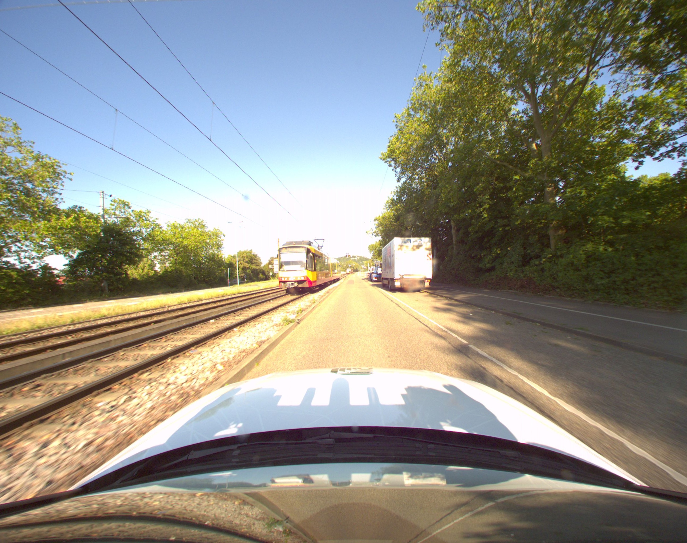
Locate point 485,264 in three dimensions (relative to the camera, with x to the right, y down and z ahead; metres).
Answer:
(9.31, -0.36, 17.39)

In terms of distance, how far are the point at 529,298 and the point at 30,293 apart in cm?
3496

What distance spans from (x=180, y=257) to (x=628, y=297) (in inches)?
2314

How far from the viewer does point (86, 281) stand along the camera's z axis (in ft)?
88.9

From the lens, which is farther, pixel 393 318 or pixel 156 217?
pixel 156 217

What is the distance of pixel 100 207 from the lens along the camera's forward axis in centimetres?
2882

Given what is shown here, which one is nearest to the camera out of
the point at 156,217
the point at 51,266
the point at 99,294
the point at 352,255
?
the point at 51,266

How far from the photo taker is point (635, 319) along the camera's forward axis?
6588 mm

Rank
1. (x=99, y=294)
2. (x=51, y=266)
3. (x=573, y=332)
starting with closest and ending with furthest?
(x=573, y=332), (x=51, y=266), (x=99, y=294)

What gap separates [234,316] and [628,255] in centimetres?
1509

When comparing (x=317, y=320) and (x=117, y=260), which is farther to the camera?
(x=117, y=260)

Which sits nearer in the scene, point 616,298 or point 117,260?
point 616,298

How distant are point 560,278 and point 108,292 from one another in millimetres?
39799

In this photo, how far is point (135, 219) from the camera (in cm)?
3192

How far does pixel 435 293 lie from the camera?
16671 mm

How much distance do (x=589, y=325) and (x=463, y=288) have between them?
1207 centimetres

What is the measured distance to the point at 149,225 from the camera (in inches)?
1288

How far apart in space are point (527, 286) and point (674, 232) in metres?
5.23

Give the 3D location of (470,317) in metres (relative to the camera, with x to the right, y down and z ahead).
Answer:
(3.92, 1.51, 8.25)

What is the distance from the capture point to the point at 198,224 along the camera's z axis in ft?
177

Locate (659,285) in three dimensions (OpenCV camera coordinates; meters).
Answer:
(9.36, 0.47, 7.73)

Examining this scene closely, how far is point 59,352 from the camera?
4.88 meters

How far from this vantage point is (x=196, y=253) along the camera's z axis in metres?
42.9
